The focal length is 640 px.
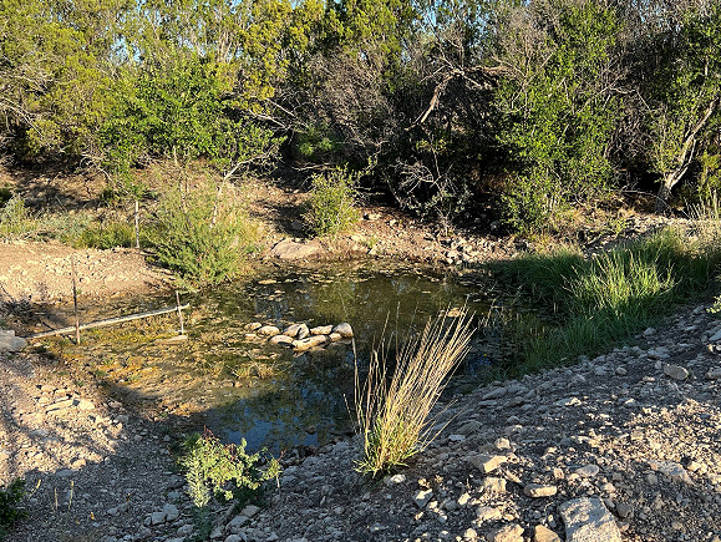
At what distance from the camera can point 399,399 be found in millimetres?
3804

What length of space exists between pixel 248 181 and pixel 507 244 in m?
5.75

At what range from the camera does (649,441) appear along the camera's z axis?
3.52m

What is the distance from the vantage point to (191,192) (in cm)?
1155

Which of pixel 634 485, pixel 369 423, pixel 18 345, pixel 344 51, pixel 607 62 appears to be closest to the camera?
pixel 634 485

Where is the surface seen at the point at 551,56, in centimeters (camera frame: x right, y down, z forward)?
(339, -380, 1164)

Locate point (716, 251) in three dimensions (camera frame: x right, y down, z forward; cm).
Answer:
(420, -23, 760)

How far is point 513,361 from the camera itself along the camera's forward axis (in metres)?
7.01

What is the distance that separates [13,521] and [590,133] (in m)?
10.8

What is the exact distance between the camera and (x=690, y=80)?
37.5 feet

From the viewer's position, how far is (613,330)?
666 cm

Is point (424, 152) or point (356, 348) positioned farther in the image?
point (424, 152)

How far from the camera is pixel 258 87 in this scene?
52.7 feet

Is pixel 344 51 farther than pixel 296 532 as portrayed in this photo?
Yes

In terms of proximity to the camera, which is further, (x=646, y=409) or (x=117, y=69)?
(x=117, y=69)

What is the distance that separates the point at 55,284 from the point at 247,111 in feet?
24.8

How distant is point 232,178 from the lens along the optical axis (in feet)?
46.9

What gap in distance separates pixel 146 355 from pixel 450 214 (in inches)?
307

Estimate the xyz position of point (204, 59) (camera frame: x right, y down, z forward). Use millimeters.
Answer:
(-3716, -5041, 15657)

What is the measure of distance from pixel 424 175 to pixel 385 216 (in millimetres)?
1210

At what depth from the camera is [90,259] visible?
10.6 m

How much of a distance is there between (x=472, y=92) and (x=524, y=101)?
1646 mm

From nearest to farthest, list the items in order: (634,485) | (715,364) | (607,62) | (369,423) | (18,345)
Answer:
1. (634,485)
2. (369,423)
3. (715,364)
4. (18,345)
5. (607,62)
